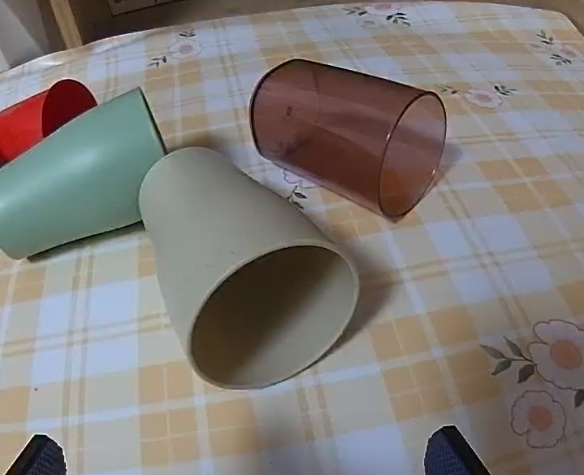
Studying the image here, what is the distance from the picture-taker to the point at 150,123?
0.238m

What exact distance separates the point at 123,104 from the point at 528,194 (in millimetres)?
237

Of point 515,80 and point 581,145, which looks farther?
point 515,80

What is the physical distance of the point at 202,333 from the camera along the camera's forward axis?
7.65 inches

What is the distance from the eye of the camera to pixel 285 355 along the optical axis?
21.0cm

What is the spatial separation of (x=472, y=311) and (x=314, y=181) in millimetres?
114

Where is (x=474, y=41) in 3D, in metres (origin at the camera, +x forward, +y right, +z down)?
(0.445, 0.180, -0.195)

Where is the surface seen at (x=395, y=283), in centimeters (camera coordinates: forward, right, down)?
(24.0, 5.0, 2.1)

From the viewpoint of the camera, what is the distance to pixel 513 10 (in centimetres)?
49.0

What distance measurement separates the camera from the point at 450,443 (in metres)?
0.099

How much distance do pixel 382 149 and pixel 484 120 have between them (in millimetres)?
154

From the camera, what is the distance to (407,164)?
26.8cm

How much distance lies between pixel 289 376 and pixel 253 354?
18mm

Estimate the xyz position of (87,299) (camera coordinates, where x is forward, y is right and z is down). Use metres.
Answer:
(0.245, -0.106, 0.031)

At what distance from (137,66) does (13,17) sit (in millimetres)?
164

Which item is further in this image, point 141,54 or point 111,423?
point 141,54

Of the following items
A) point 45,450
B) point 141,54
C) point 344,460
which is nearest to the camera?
point 45,450

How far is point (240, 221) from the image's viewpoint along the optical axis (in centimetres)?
17.8

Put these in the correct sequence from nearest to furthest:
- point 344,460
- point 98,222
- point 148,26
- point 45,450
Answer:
1. point 45,450
2. point 344,460
3. point 98,222
4. point 148,26

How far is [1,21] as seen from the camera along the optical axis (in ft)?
1.410

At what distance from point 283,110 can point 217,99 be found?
12.9cm

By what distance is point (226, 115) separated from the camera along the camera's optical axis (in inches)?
14.13

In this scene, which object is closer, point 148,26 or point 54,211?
point 54,211
